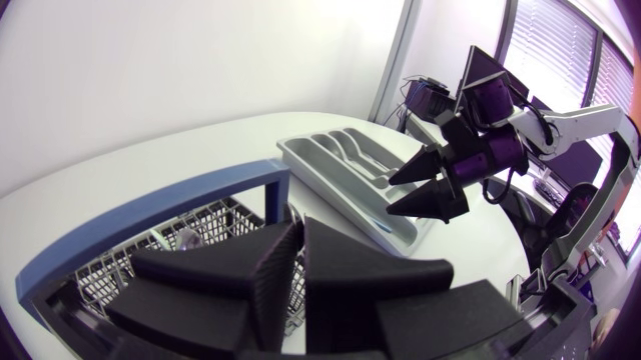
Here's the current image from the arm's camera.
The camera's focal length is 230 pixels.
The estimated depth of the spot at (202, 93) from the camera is 22.2 in.
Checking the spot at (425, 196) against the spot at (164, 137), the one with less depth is the spot at (425, 196).
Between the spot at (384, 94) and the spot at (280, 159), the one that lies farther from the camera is the spot at (384, 94).
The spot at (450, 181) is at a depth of 9.0 in.
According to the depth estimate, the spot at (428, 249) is 15.2 in from the camera.
